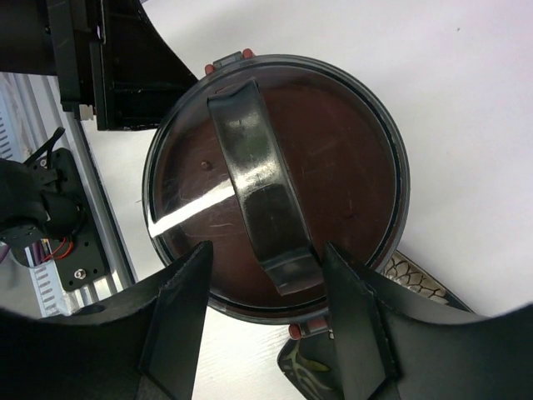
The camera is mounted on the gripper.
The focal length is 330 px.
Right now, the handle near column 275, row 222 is 1.1 inches from the gripper tips.
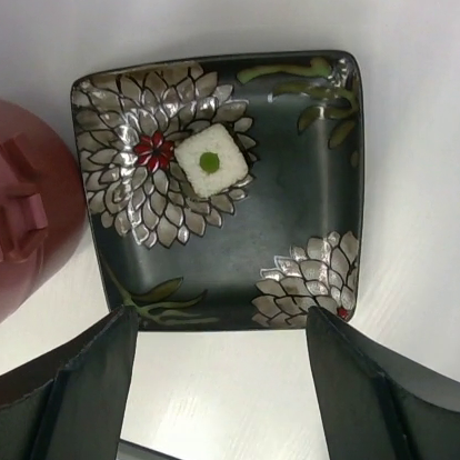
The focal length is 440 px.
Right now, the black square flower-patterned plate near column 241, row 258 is 7.3 inches from the gripper tips.
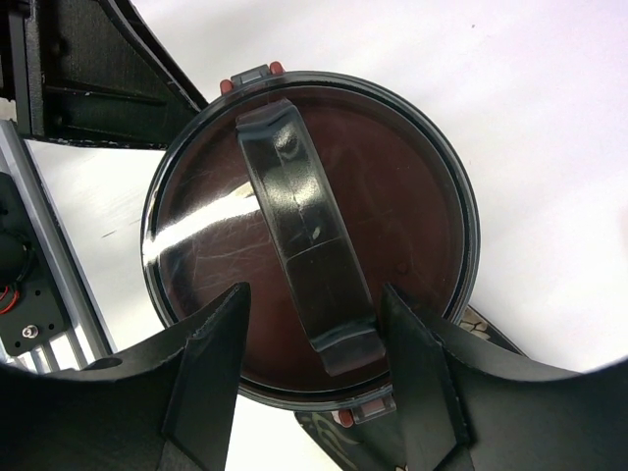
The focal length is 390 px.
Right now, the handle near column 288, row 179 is 1.9 inches from the gripper tips.
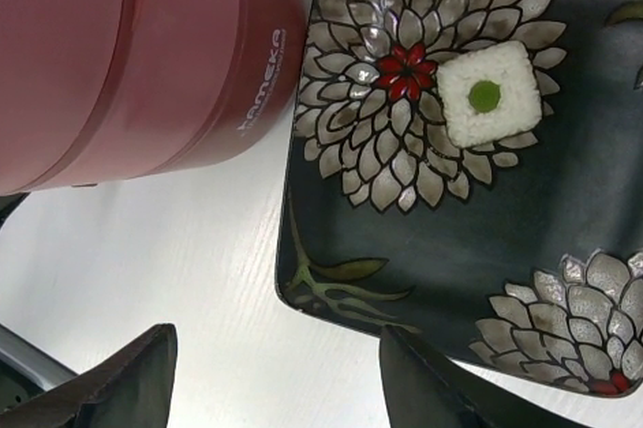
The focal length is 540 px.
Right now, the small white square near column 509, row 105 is 6.3 inches from the gripper tips.
